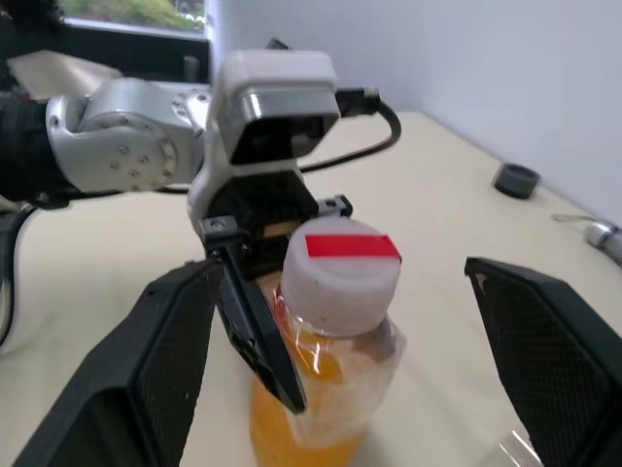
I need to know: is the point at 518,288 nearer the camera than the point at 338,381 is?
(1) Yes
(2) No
(1) Yes
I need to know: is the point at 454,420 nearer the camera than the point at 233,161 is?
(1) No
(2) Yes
(1) No
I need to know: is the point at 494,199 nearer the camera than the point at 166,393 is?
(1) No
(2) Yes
(1) No
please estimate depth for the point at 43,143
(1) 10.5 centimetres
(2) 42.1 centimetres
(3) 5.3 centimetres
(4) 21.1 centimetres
(4) 21.1 centimetres
